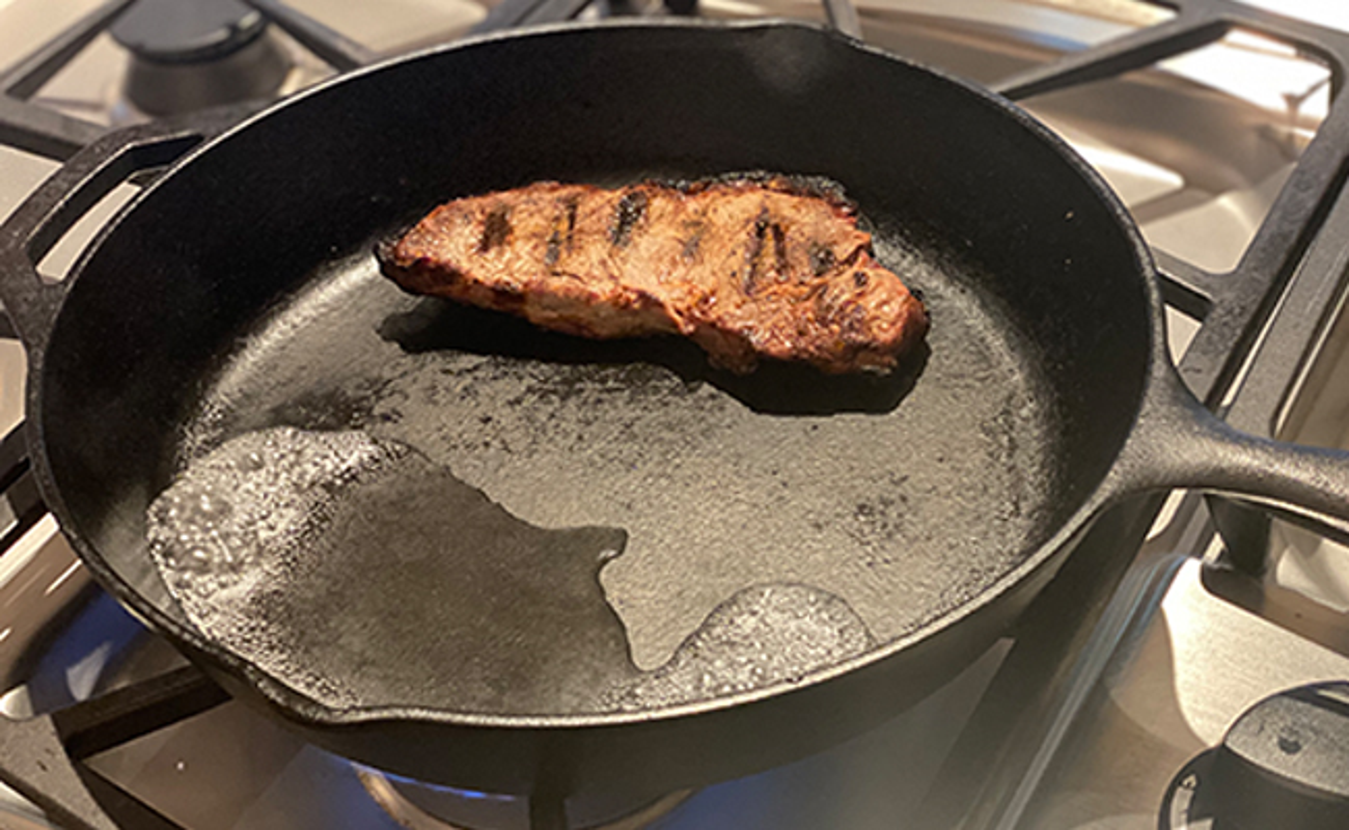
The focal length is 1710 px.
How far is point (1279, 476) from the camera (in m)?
0.411
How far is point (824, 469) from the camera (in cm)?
51.4
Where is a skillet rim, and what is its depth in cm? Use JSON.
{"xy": [640, 716], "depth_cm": 39.8}
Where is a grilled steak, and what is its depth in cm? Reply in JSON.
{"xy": [675, 268], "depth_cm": 54.1}
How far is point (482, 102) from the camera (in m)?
0.591
